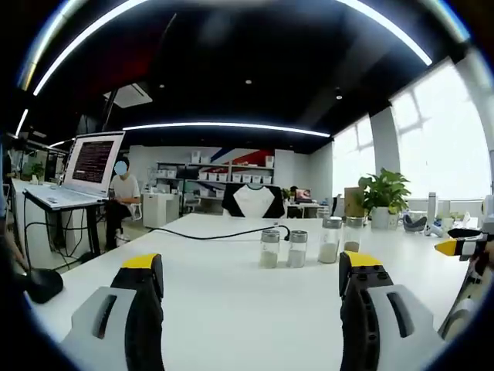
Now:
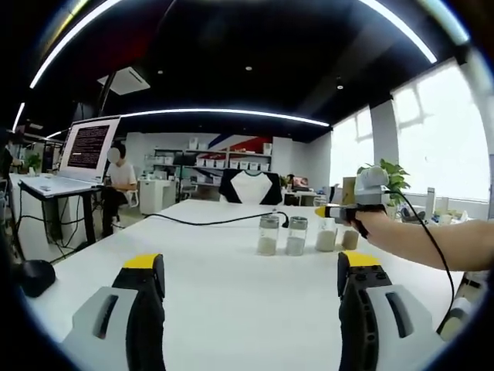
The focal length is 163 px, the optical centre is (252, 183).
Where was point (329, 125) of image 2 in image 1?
[330, 136]
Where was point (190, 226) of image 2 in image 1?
[193, 241]
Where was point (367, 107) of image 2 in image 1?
[366, 116]
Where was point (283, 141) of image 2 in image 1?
[285, 154]
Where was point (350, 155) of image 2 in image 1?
[352, 165]
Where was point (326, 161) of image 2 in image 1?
[328, 171]
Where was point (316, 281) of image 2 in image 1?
[317, 292]
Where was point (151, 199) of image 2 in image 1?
[155, 213]
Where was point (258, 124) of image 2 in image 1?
[259, 137]
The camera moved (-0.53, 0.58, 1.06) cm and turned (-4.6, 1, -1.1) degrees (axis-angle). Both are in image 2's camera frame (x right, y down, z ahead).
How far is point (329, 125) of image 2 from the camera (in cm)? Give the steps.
Match in image 1: (330, 136)
Lens distortion: too large to triangulate
Depth ≈ 387.4 cm
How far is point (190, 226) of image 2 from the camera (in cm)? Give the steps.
Match in image 1: (193, 241)
Lens distortion: too large to triangulate
Depth ≈ 50.5 cm
